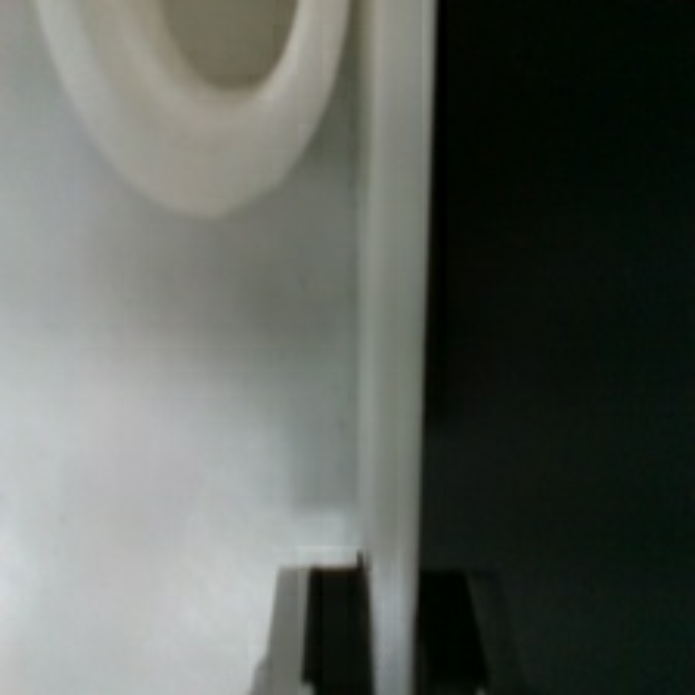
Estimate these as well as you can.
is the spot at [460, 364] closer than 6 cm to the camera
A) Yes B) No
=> B
